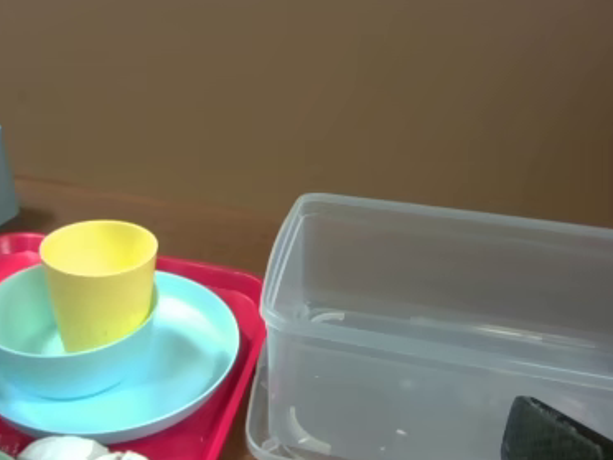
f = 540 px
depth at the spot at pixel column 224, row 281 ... 477 millimeters.
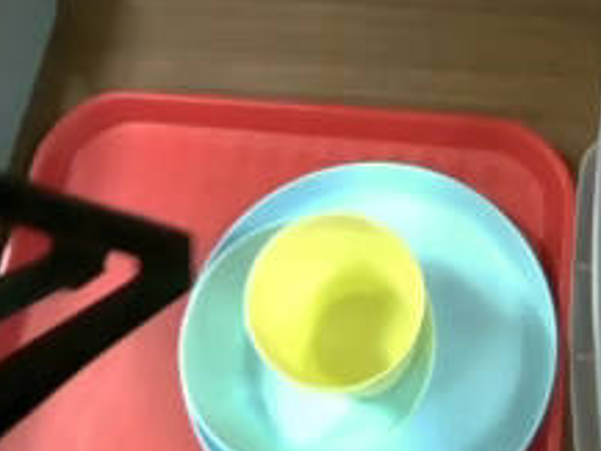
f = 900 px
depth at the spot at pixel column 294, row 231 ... 386 millimeters.
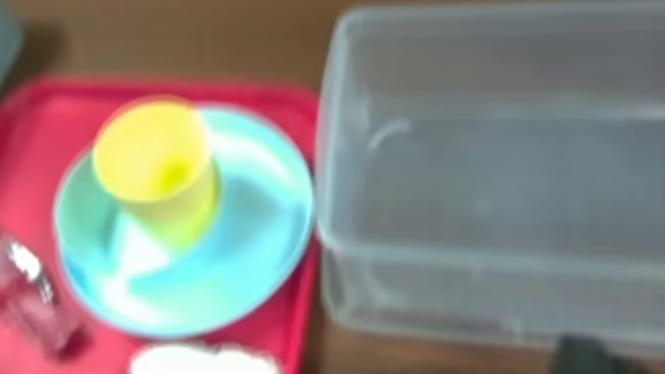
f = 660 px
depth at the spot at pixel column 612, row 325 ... 417 millimeters.
